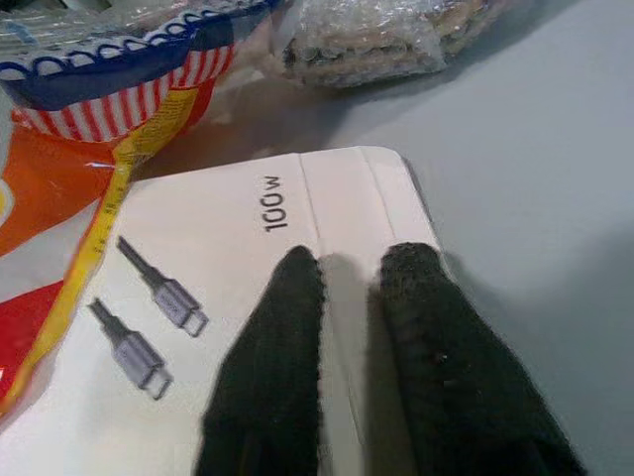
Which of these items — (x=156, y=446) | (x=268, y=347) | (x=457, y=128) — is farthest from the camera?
(x=457, y=128)

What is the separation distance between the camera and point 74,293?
0.376 feet

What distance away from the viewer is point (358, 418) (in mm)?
84

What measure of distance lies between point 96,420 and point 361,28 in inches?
5.81

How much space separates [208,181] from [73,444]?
0.283ft

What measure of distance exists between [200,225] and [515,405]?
0.325 feet

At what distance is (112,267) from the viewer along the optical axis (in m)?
0.119

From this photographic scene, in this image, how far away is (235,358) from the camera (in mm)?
64

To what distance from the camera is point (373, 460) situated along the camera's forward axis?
0.257 ft

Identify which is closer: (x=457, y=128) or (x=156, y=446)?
(x=156, y=446)

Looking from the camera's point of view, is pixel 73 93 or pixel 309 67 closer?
pixel 73 93

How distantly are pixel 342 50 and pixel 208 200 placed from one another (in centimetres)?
7.7

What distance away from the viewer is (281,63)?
0.525 ft

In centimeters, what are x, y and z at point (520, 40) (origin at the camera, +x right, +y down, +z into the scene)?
(7.6, -7.4, 15.1)

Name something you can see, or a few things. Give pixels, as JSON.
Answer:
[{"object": "white cable box", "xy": [197, 288]}]

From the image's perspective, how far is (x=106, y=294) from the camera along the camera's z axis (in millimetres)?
114

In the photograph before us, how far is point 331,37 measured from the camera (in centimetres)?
15.0

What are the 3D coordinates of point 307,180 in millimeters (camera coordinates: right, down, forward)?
(-4, -19, 139)
